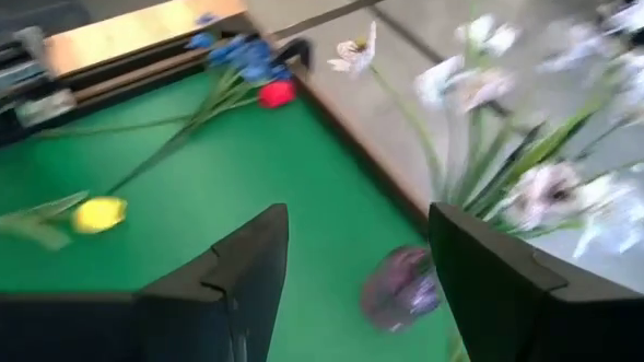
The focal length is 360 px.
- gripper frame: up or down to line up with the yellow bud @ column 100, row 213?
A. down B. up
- A.
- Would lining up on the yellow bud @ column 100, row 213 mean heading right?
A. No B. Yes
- A.
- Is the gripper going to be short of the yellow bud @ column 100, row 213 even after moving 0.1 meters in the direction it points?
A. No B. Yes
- B.
